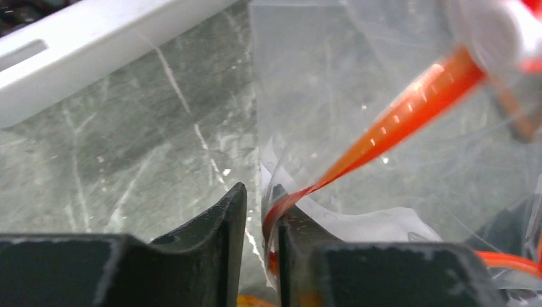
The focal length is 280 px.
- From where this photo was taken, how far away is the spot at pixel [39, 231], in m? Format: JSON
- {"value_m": 0.261}
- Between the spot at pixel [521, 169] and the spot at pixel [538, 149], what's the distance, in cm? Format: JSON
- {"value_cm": 5.5}
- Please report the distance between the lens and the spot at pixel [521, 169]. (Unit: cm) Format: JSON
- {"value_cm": 45.7}
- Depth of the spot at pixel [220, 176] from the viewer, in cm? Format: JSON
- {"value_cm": 31.2}
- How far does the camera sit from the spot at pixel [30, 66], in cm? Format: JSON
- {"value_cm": 14.2}
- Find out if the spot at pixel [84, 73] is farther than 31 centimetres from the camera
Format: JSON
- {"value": false}
